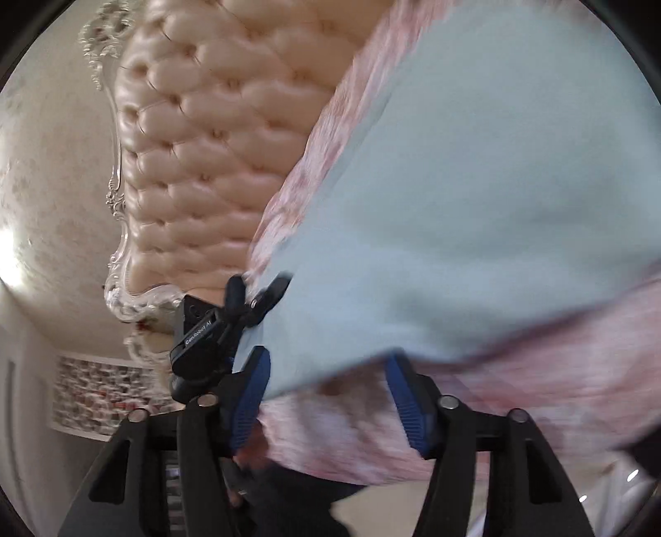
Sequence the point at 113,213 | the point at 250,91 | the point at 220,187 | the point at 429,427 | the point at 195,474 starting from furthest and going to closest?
1. the point at 113,213
2. the point at 220,187
3. the point at 250,91
4. the point at 429,427
5. the point at 195,474

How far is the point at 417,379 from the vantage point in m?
0.089

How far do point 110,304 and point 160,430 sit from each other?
1155 mm

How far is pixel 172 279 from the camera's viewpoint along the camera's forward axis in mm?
850

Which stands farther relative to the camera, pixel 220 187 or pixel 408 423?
pixel 220 187

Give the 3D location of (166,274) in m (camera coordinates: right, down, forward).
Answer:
(-0.609, -0.033, 0.827)

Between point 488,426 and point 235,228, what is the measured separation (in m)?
0.759

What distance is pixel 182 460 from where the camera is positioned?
0.152ft

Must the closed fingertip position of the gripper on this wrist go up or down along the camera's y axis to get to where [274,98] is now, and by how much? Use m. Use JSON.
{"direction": "up", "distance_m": 0.431}

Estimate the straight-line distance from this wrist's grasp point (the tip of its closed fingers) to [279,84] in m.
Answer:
0.540

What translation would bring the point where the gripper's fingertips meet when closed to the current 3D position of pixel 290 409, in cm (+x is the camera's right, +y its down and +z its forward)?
(-4.9, 13.1, 17.5)

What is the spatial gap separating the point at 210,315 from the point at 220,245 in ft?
2.046

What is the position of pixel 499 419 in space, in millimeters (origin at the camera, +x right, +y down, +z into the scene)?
(62, 49, 65)

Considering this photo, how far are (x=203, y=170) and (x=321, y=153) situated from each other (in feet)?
1.199

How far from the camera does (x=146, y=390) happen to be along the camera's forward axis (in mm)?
1897

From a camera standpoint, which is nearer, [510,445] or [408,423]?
[510,445]

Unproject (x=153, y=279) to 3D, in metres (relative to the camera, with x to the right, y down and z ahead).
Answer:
(-0.688, -0.017, 0.840)

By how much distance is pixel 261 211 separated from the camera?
686mm

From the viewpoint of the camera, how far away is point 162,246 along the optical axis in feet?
2.409

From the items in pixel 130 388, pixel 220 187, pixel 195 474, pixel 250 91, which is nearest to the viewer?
pixel 195 474

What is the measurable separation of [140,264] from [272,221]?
661mm

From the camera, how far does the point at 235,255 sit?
31.42 inches

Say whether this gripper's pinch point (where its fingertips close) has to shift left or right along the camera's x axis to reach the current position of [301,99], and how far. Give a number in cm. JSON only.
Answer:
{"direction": "left", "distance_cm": 5.5}

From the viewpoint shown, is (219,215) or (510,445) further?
(219,215)

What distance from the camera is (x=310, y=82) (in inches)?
16.26

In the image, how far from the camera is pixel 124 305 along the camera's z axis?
821 millimetres

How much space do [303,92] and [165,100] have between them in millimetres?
329
